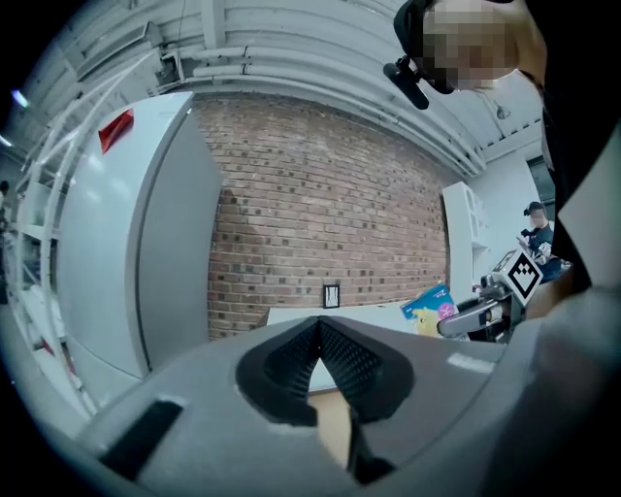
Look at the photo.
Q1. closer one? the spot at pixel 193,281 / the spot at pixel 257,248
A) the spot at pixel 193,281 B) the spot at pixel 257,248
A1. A

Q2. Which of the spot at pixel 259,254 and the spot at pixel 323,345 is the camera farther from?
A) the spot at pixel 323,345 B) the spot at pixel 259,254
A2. B

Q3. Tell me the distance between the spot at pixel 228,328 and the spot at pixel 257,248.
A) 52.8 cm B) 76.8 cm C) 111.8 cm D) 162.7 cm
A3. A

